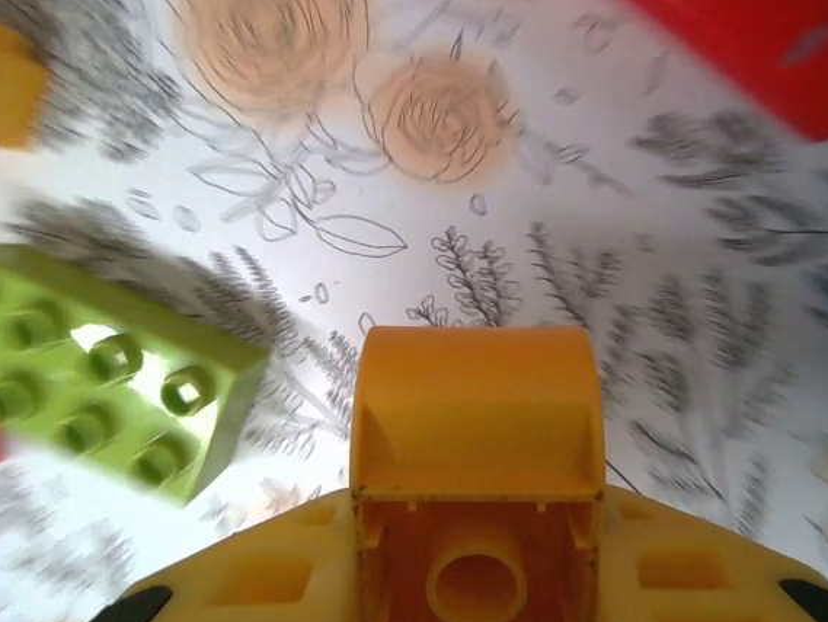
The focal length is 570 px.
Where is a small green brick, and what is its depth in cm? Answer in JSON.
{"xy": [136, 388], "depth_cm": 11.3}
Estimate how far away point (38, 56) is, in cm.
12.3
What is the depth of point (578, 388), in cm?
7.5
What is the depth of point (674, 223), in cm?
12.4
